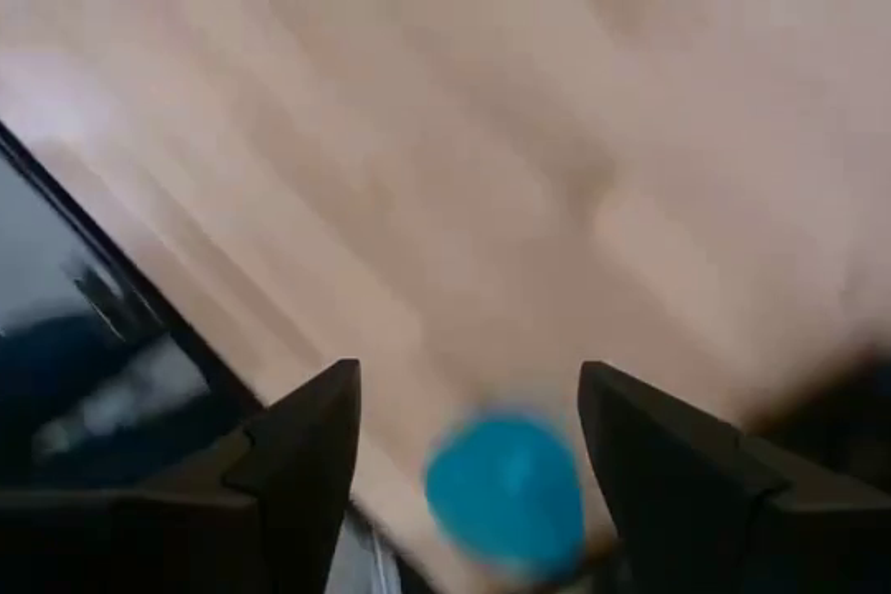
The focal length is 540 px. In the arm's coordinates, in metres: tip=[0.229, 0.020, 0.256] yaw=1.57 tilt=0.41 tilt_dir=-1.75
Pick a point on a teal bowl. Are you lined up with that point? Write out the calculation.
Teal bowl: at (505, 492)
Where the gripper would land: (605, 216)
Error right in the image ≈ -0.047 m
Error up in the image ≈ -0.195 m
Image right, in the arm's axes = (cos(yaw), sin(yaw)) = (cos(1.57), sin(1.57)) = (0.001, 1.000)
Image up, in the arm's axes = (-sin(yaw), cos(yaw)) = (-1.000, 0.001)
Move = error right * image right + error up * image up = -0.047 * (0.001, 1.000) + (-0.195) * (-1.000, 0.001) = (0.195, -0.047) m
Target = tip + move = (0.229, 0.020) + (0.195, -0.047) = (0.424, -0.027) m
Length of the move = sqrt(0.195^2 + (-0.047)^2) = 0.201 m
Lined up (within 0.02 m)? 0.201 >= 0.02, so no
